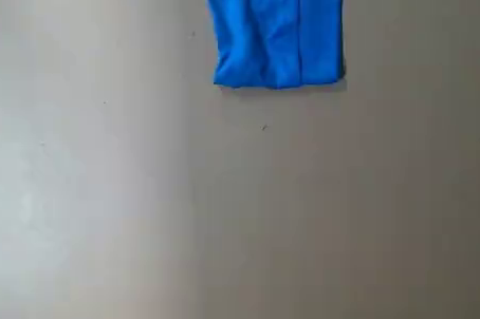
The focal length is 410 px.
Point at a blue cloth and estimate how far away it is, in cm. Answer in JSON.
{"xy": [277, 15], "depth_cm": 53.1}
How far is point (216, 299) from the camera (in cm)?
63.8
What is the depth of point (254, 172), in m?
0.590
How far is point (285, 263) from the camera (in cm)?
62.1
